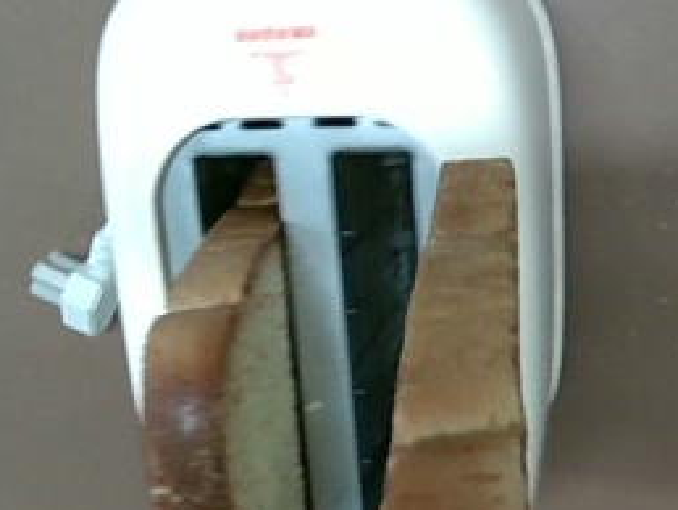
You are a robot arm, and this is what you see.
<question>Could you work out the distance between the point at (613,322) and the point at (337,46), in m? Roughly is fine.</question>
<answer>About 0.23 m.</answer>
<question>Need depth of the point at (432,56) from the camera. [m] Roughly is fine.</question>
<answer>0.29 m from the camera.</answer>
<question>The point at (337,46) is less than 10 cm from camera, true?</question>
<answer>No</answer>
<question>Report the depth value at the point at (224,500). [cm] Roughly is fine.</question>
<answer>It's 26 cm away.</answer>
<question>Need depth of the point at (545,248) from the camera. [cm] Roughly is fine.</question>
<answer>I'd say 36 cm.</answer>
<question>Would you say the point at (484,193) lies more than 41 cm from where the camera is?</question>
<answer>No</answer>
